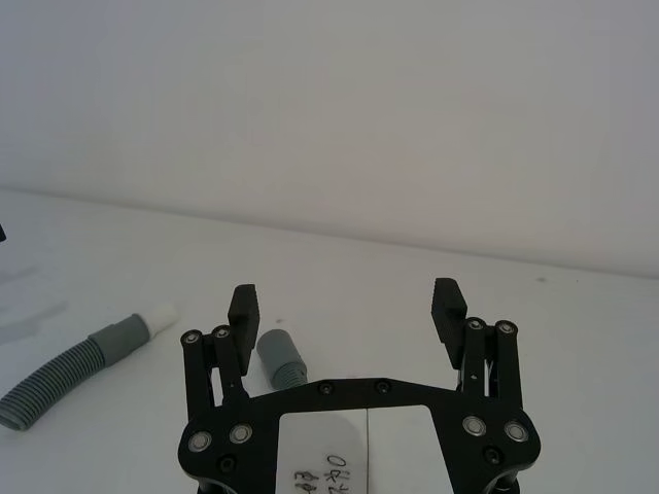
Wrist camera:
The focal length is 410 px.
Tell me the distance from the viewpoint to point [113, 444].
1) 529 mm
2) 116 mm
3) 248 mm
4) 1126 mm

3) 248 mm

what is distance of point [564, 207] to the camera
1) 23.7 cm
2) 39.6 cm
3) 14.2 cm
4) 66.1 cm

2) 39.6 cm

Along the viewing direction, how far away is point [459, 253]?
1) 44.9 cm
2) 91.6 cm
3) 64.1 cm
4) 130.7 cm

1) 44.9 cm

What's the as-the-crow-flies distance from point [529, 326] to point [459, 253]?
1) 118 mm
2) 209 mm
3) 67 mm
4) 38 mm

1) 118 mm

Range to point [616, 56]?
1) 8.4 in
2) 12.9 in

2) 12.9 in

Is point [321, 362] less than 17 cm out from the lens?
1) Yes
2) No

2) No

